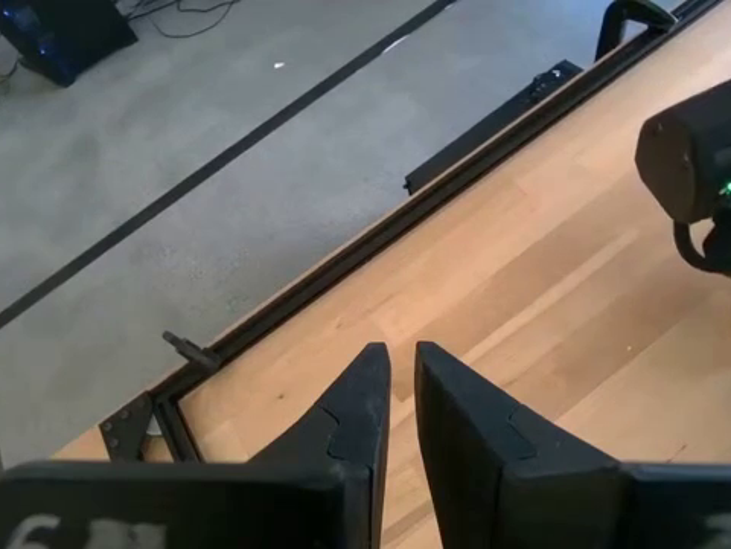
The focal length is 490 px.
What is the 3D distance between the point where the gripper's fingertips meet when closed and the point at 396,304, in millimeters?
407

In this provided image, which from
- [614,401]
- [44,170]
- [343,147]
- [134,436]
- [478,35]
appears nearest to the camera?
[614,401]

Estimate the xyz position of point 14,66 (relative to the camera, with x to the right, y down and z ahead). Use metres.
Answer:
(-1.960, -1.161, 2.675)

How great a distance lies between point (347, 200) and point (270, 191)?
310mm

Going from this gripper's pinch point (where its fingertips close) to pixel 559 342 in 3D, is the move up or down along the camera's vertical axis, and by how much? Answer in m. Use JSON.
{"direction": "down", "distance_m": 0.043}

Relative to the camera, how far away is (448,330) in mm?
490

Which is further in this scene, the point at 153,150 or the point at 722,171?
the point at 153,150

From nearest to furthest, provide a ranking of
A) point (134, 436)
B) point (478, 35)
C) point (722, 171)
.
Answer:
point (722, 171) < point (134, 436) < point (478, 35)

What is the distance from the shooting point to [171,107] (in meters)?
2.183

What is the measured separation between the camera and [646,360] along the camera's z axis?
0.436 meters

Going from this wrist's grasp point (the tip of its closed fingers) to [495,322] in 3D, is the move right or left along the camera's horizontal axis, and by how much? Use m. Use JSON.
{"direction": "right", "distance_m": 0.119}

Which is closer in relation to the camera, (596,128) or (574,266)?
(574,266)

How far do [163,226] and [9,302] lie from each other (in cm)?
66.5

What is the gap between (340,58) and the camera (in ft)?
6.849

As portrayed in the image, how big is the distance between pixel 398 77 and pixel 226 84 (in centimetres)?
78.4

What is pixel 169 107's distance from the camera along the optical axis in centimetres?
218.6

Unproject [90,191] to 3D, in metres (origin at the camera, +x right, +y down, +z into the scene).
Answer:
(-1.160, -0.351, 2.037)

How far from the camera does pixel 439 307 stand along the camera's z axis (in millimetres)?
504

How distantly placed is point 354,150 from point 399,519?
1.546 metres

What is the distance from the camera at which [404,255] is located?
540 mm

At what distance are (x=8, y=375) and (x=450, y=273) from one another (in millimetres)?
1799

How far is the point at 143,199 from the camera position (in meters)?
1.937

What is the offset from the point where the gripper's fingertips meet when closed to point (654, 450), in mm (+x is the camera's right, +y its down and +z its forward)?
(229, 123, 294)

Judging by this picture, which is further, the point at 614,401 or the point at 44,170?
the point at 44,170

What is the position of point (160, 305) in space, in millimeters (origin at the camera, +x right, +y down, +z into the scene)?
(-701, 107, 1662)

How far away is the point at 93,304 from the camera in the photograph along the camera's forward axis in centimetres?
173.4

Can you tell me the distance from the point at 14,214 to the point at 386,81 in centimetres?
168.6
